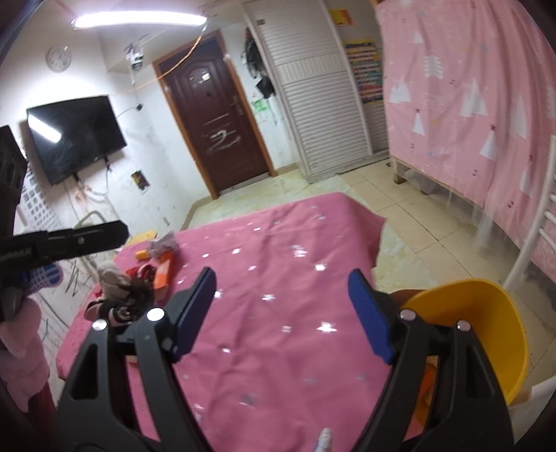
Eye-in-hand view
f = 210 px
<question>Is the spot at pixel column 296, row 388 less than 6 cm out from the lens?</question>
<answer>No</answer>
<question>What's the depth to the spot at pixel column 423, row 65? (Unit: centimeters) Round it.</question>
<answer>Roughly 82 cm.</answer>
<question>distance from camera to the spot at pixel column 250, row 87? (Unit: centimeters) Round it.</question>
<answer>The depth is 212 cm.</answer>
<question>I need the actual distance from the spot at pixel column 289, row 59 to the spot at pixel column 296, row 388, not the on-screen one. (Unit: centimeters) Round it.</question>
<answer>It's about 210 cm.</answer>
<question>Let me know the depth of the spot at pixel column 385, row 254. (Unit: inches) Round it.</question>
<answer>Somewhere near 44 in.</answer>
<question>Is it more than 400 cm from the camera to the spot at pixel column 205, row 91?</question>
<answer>No</answer>
